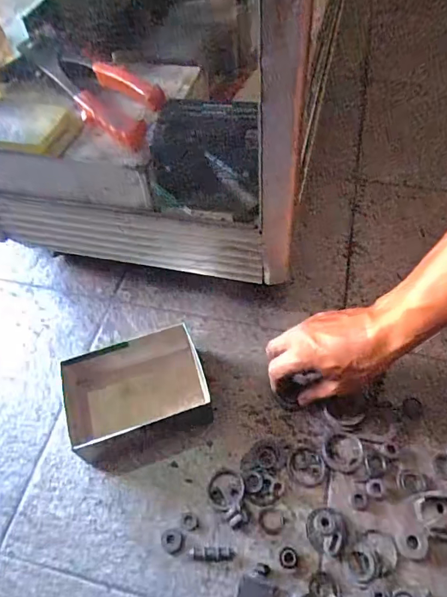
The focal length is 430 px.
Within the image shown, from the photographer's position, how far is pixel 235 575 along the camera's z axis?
1.273 ft

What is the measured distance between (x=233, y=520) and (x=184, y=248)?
0.278m

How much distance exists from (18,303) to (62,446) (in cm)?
21.2

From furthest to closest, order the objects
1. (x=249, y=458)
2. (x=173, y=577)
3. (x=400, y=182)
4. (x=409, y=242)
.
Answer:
1. (x=400, y=182)
2. (x=409, y=242)
3. (x=249, y=458)
4. (x=173, y=577)

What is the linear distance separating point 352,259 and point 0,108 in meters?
0.464

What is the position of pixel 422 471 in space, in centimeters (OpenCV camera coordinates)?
(19.8, 17.2, 42.8)

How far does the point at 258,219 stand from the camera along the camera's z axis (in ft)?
1.409

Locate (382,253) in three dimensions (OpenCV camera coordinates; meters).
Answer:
(0.218, -0.061, 0.588)

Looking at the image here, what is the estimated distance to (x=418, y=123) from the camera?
2.226ft

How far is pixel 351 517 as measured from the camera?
41.0 cm

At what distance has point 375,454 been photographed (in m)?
0.440

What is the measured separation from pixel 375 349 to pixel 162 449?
24.1 centimetres

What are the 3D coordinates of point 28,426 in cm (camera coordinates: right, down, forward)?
(-21.7, 14.2, 47.8)

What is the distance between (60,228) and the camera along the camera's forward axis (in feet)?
1.663

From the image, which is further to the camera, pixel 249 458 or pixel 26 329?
pixel 26 329

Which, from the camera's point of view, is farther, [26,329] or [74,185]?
[26,329]

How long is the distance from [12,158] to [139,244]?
15.4cm

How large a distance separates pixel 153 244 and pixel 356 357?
0.250 meters

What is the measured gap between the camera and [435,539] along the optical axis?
15.40 inches

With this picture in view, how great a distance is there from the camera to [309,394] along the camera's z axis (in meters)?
0.444

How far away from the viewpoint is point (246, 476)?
430mm

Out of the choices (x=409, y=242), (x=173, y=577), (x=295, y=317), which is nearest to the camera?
(x=173, y=577)

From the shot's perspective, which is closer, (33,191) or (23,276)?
(33,191)
